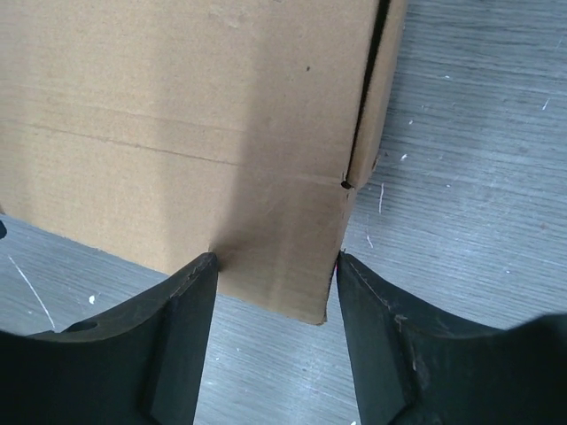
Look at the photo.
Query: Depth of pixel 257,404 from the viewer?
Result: around 10.8 inches
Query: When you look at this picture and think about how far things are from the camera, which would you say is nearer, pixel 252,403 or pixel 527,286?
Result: pixel 527,286
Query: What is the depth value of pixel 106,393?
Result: around 2.4 inches
